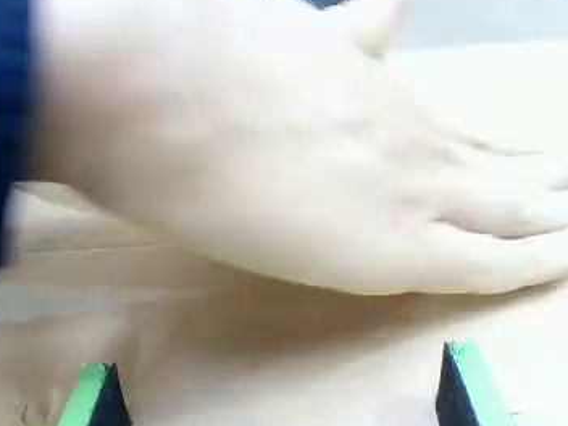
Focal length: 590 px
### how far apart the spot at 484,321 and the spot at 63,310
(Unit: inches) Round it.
~5 in.

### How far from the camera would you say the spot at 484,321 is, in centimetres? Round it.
~17 cm.

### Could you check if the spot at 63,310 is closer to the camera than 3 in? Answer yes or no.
No.

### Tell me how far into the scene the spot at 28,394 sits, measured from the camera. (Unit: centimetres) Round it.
~15 cm.

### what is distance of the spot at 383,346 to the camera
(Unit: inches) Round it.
~6 in.

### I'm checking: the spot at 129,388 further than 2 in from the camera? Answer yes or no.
Yes.

